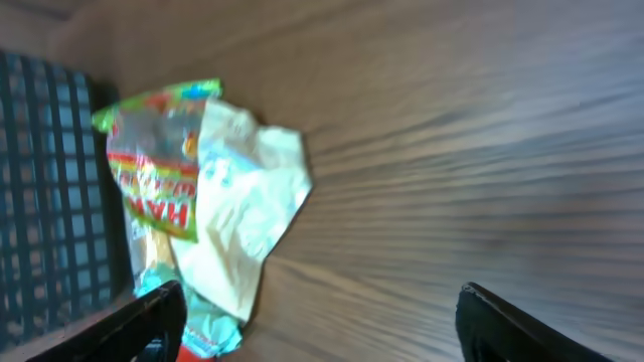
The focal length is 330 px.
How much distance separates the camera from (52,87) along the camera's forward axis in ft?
1.37

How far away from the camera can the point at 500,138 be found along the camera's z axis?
19.1 centimetres

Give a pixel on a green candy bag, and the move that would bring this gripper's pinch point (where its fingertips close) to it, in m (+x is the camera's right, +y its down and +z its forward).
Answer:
(151, 172), offset (-0.149, -0.041, 0.194)

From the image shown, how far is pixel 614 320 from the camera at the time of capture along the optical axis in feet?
0.54

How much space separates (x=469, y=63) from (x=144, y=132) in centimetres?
27.5

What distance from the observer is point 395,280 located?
0.774 feet

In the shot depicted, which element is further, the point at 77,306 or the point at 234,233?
the point at 77,306

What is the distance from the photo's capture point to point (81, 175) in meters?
0.43

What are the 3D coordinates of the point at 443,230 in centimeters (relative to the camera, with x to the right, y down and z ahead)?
(8.1, 3.4, 21.4)

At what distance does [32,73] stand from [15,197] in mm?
156

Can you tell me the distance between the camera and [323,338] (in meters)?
0.28

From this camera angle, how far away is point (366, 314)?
25.2 cm

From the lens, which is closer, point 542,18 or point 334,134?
point 542,18

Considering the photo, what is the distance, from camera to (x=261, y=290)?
322mm

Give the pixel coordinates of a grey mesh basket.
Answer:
(50, 201)

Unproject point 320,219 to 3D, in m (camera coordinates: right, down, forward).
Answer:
(0.001, 0.033, 0.274)

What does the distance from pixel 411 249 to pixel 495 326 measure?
15.6 cm

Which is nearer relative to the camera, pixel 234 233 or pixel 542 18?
pixel 542 18

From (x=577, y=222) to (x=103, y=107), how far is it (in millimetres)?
628

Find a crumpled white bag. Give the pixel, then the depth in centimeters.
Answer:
(247, 210), 27.6 centimeters
